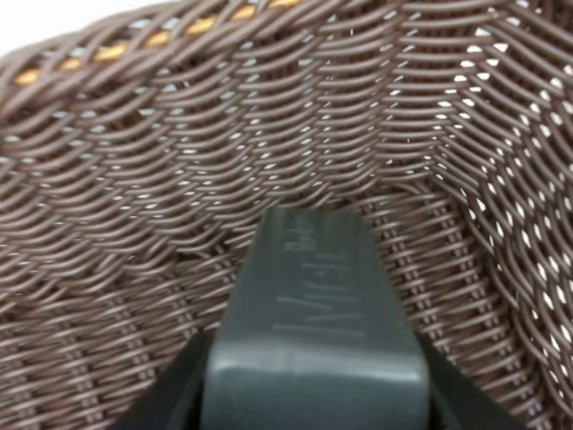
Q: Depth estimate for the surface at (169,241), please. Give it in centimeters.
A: 20.1
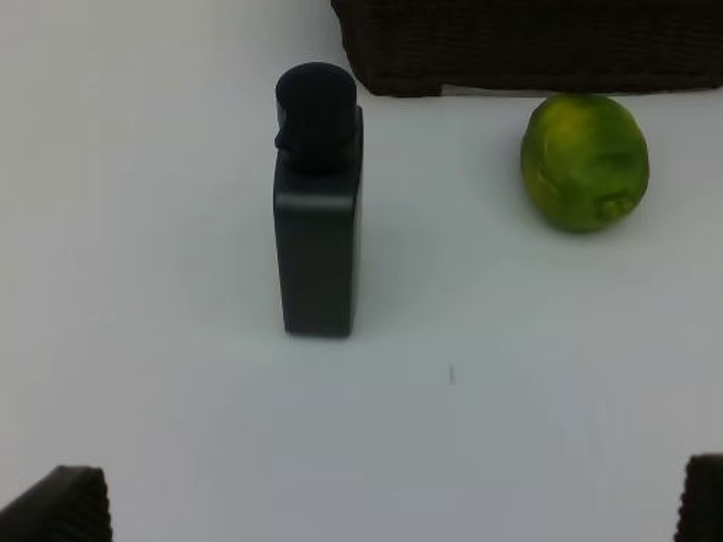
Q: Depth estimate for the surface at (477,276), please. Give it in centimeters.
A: 46.3
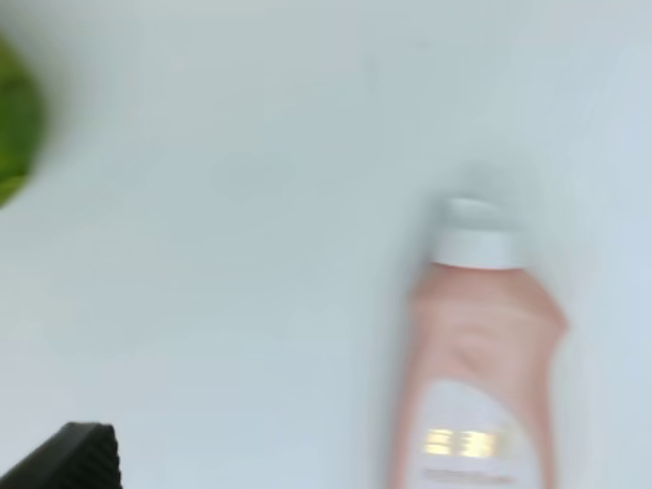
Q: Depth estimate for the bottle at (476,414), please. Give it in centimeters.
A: 26.9
